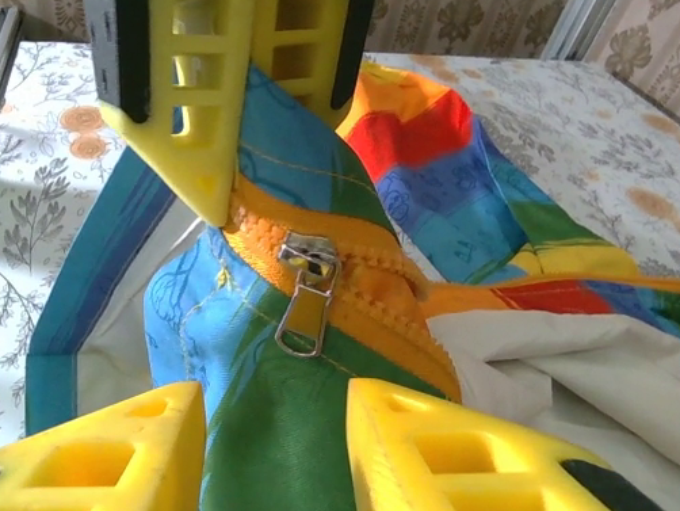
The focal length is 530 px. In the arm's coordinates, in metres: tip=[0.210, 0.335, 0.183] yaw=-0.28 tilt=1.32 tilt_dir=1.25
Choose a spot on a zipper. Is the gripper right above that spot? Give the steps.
Zipper: at (310, 255)
Where the gripper would land: (259, 466)
Gap right in the image ≈ 0.005 m
Gap up in the image ≈ 0.024 m
Image right, in the arm's axes = (cos(yaw), sin(yaw)) = (cos(-0.28), sin(-0.28)) = (0.961, -0.276)
Image up, in the arm's axes = (-sin(yaw), cos(yaw)) = (0.276, 0.961)
Move = gap right × image right + gap up × image up = 0.005 × (0.961, -0.276) + 0.024 × (0.276, 0.961) = (0.011, 0.022) m
New position = tip + move = (0.210, 0.335) + (0.011, 0.022) = (0.221, 0.357) m
Length of the move = √(0.011² + 0.022²) = 0.025 m
Lined up (within 0.02 m)? 0.025 ≥ 0.02, so no
